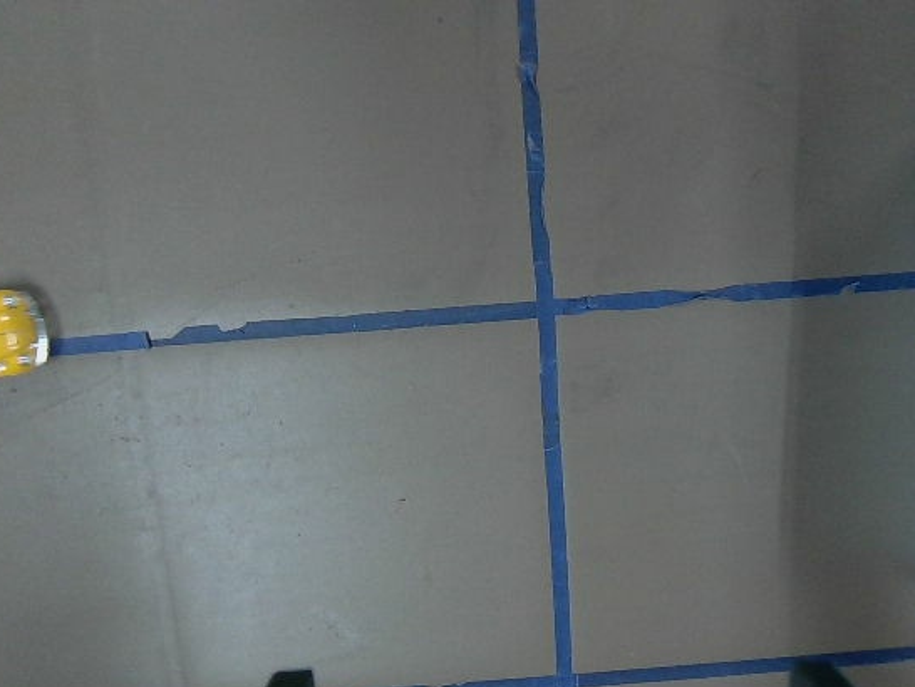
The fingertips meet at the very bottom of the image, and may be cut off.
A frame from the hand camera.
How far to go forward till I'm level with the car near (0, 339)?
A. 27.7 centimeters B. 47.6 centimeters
A
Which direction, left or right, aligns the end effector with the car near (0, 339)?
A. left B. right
A
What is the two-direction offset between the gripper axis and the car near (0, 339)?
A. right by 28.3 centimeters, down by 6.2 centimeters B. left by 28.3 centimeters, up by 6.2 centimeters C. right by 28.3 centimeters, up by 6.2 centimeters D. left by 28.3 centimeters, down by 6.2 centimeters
B
